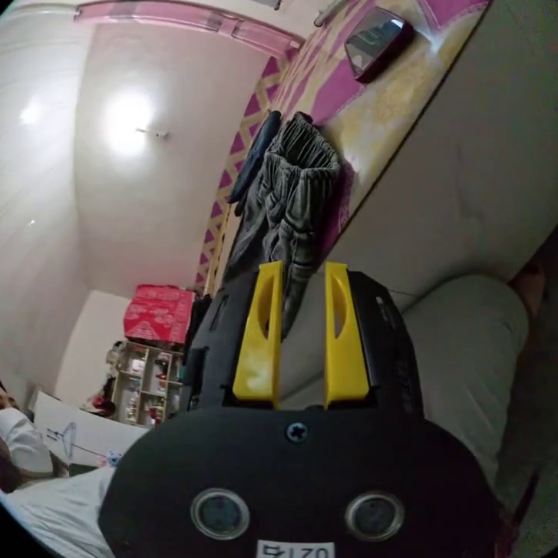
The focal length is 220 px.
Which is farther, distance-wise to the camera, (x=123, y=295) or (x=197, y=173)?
(x=123, y=295)

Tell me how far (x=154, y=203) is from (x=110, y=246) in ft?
3.100

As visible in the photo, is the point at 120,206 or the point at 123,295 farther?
the point at 123,295

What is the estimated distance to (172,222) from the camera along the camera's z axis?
211.6cm

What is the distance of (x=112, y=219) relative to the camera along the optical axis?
6.498 ft

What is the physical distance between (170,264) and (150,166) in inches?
46.80

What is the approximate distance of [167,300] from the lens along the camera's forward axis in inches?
104.37

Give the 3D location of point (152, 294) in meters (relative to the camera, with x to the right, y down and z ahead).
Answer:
(-1.672, 0.215, 2.626)

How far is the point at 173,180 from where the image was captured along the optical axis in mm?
1797

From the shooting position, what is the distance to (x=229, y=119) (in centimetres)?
144.9

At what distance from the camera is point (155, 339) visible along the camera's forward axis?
7.752ft

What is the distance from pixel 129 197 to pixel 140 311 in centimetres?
138.2

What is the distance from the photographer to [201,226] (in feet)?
7.162

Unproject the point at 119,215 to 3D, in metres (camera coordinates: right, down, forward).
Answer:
(-1.753, -0.654, 1.963)

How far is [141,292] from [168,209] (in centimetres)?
125.9

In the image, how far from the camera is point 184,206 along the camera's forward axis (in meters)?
1.995

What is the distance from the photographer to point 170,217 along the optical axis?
2.068 m

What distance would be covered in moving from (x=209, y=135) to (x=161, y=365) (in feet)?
8.336

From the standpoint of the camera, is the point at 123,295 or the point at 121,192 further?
the point at 123,295

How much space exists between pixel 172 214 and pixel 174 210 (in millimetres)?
53

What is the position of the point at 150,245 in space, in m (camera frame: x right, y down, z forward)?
(-1.502, -0.369, 2.279)
